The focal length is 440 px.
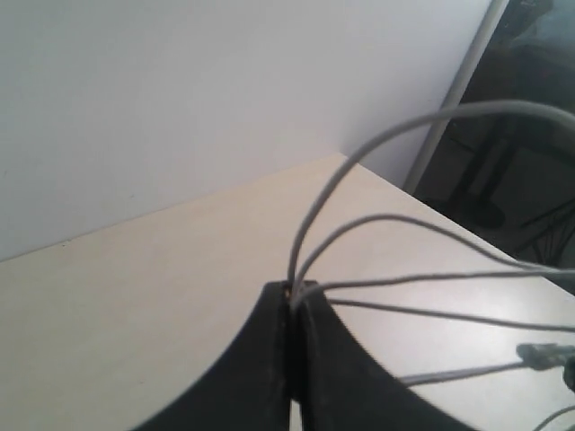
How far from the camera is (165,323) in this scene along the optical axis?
53.7 cm

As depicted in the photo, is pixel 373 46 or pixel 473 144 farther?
pixel 473 144

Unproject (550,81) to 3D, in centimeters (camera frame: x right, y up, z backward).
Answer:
(166.5, 72.1, -281.7)

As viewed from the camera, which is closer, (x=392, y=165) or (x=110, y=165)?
(x=110, y=165)

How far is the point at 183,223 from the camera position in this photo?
0.704m

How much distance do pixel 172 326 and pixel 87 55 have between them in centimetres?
32.7

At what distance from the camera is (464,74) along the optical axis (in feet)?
4.309

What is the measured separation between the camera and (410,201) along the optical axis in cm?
94.0

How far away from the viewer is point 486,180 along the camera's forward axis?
277.8 cm

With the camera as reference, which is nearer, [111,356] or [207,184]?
[111,356]

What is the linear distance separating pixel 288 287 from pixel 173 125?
56.1 centimetres

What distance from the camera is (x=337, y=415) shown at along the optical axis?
0.200ft

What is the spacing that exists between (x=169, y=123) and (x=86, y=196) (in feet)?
0.485

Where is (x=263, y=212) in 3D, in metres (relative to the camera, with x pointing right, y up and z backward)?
(-0.040, -0.030, -0.781)

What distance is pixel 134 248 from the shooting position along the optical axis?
0.632 meters

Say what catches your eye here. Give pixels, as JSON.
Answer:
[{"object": "cable strands", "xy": [378, 217]}]

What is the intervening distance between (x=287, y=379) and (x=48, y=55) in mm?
483

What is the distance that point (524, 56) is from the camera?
2923mm
